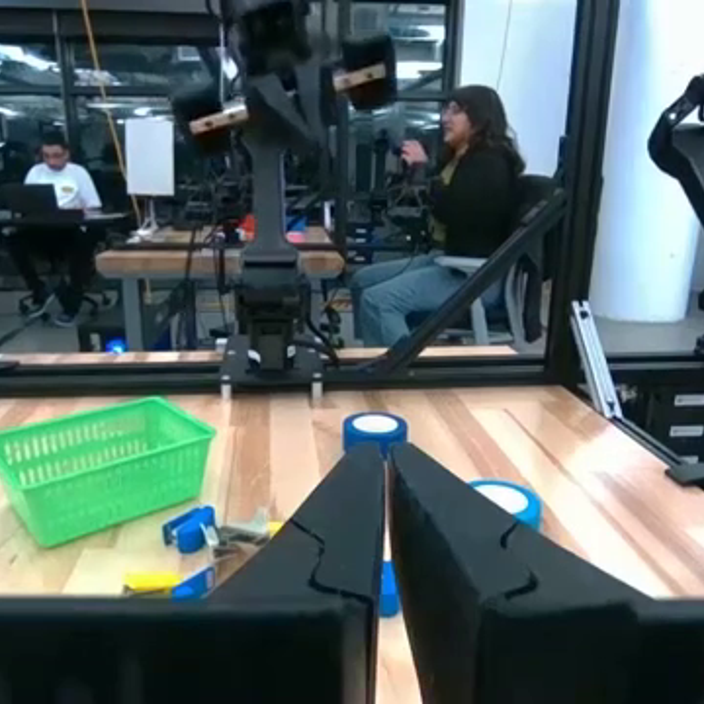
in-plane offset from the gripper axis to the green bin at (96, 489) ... 17.5cm to the left and 18.4cm down.
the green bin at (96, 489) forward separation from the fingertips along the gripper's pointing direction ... 29.1cm.
